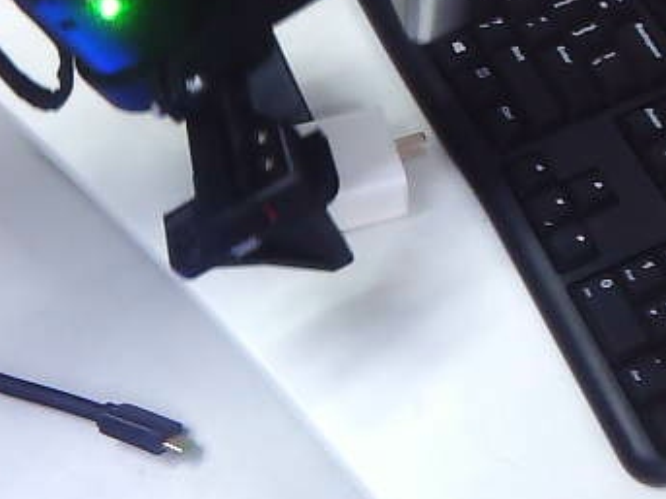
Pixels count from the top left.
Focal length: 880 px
Prompt: Is the point at (173, 30) more than 65 centimeters from where the picture was taken? (Y/N)
Response: N.

Prompt: distance from camera to the point at (397, 298)? Roughly is fine.
Response: Approx. 38 centimeters.

Prompt: Length of the straight line joining the point at (451, 317) and the point at (220, 301)? Roughly is fine.
Response: Approx. 10 centimeters.

Prompt: What is the distance between the point at (397, 298) and the point at (399, 53), measured point to point? Roughly is fine.
Response: Approx. 13 centimeters.

Prompt: I want to know how far the point at (399, 53) is from the camera. Roughly is fine.
Response: Approx. 43 centimeters.

Prompt: I'd like the distance from the camera to the point at (220, 301). Roughly is fine.
Response: Approx. 39 centimeters.

Prompt: Could you work out the distance between the point at (595, 420) and the point at (173, 30)? Roughly is fine.
Response: Approx. 22 centimeters.

